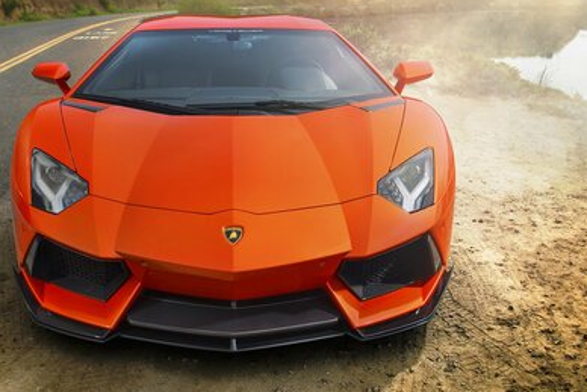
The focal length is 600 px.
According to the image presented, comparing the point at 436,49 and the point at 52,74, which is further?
the point at 436,49

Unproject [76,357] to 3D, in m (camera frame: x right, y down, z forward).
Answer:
(-0.92, 0.69, 2.52)

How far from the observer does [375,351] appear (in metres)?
2.68

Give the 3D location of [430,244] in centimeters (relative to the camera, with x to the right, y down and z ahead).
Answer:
(58, 20, 265)

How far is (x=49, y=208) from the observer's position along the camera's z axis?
254cm

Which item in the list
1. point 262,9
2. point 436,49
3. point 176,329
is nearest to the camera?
point 176,329

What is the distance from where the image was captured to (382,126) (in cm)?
301

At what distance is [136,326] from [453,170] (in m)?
1.62

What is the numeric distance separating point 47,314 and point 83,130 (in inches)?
35.9

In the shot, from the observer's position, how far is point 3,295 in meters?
2.99

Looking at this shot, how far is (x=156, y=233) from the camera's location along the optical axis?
7.66ft

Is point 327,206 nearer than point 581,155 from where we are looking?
Yes

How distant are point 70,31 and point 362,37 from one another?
8.92 metres

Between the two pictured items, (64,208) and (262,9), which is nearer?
(64,208)

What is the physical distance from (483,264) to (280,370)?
5.22ft

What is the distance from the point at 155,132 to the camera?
2.83 meters

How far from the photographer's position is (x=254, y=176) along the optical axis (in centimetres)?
258

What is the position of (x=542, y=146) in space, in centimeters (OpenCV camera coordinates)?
(258, -53, 654)

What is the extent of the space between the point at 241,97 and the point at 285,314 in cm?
141

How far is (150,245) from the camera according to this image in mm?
2297

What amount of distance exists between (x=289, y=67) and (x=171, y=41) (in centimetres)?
78

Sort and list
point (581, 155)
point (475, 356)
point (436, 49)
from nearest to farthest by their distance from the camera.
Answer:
point (475, 356), point (581, 155), point (436, 49)

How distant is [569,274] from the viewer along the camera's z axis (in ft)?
11.5
